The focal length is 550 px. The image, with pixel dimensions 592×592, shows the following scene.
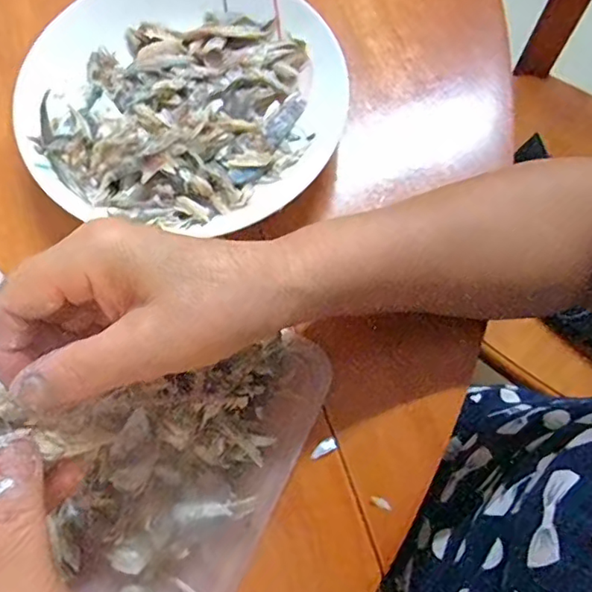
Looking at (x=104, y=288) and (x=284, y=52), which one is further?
(x=284, y=52)

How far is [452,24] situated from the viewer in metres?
0.398

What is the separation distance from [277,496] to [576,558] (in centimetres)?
14.9

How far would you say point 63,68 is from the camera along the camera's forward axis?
1.188 feet

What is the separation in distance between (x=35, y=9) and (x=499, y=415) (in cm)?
50.6

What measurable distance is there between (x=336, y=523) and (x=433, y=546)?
0.540ft

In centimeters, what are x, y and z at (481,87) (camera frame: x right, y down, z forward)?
(13.0, -14.6, 39.0)

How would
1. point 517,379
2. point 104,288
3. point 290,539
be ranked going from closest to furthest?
point 104,288 < point 290,539 < point 517,379

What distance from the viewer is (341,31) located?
0.403 m

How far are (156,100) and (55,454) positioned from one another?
228 mm

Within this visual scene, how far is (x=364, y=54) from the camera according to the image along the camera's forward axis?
39.6cm

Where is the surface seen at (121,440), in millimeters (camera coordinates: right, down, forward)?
(-83, 69, 262)

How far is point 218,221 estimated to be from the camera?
33.0cm

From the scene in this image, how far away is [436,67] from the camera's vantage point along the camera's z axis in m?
0.393

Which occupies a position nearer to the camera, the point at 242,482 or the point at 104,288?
the point at 104,288

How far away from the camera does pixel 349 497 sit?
0.995ft

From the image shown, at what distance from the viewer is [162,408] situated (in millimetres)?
268

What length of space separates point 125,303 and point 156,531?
120 millimetres

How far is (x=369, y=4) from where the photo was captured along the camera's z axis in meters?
0.408

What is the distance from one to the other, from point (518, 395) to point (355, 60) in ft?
1.171

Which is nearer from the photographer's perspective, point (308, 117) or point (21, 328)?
point (21, 328)

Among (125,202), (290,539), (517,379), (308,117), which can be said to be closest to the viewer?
(290,539)

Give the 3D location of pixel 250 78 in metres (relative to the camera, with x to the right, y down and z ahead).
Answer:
(-0.029, -0.141, 0.357)
